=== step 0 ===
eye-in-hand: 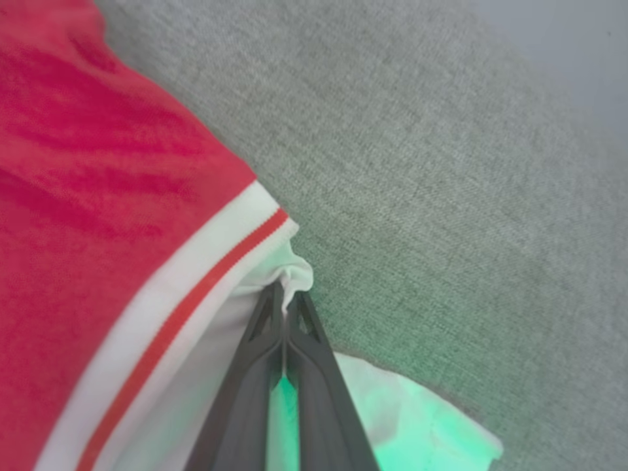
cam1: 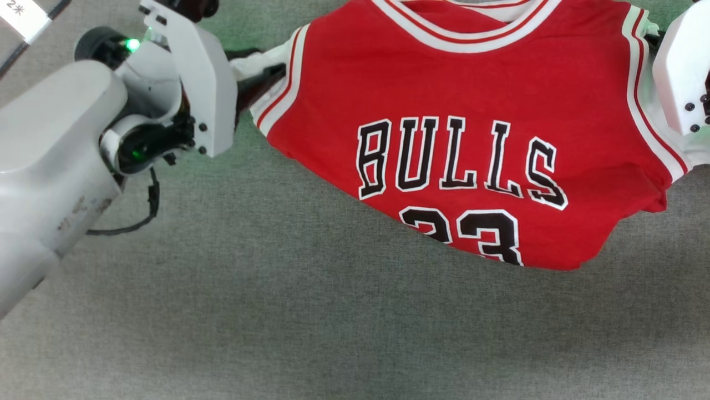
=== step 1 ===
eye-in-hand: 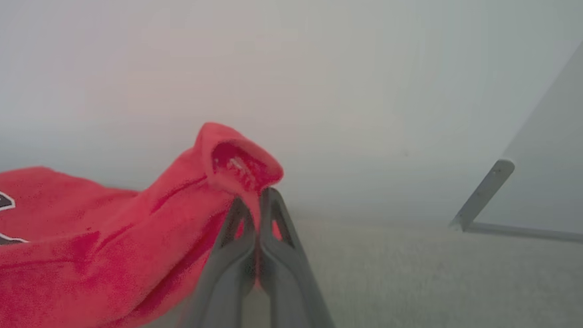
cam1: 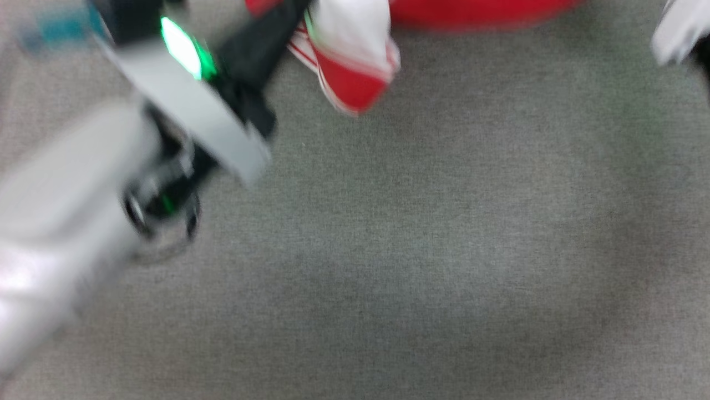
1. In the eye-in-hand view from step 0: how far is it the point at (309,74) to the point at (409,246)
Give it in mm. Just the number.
67
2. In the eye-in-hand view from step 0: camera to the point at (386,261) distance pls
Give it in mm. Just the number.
108
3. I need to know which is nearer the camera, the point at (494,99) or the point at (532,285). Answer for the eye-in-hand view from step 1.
point at (532,285)
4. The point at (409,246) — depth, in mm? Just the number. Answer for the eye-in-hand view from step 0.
110
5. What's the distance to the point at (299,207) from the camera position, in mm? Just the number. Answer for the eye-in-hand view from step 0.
104
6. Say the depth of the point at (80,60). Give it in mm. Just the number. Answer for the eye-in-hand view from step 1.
322
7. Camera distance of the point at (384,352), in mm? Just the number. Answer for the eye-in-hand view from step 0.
103
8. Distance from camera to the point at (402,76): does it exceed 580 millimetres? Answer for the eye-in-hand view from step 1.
No
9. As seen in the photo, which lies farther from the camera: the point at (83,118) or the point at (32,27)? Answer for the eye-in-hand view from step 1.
point at (83,118)
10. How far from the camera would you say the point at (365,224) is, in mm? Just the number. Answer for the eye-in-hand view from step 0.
108
